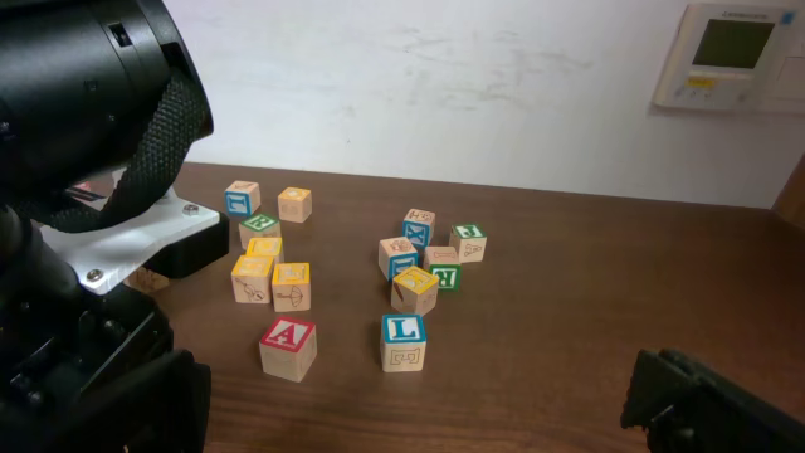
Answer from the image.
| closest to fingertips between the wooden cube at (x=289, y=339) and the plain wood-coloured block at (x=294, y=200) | the wooden cube |
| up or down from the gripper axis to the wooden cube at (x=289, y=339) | down |
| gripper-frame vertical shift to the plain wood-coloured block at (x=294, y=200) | down 101 mm |
